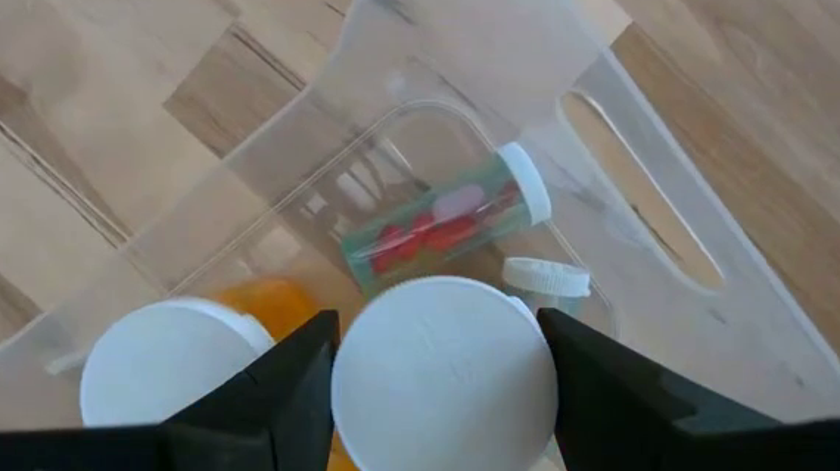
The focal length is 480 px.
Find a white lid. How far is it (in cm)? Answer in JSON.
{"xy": [442, 395], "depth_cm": 8.6}
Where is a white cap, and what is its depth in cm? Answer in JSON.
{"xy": [512, 152], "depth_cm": 15.6}
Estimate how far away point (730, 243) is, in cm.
16.5
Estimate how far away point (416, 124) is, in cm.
16.5
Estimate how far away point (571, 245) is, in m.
0.167
